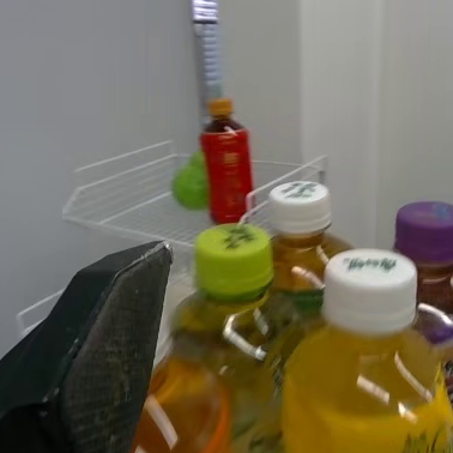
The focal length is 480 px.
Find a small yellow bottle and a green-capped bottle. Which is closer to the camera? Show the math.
Small yellow bottle: at (368, 418), depth ~ 13.9 cm
Green-capped bottle: at (235, 326), depth ~ 19.2 cm
Depths: 13.9 < 19.2
Closer to the camera: small yellow bottle
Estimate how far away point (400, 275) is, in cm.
15.1
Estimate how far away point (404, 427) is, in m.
0.138
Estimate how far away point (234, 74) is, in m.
0.932
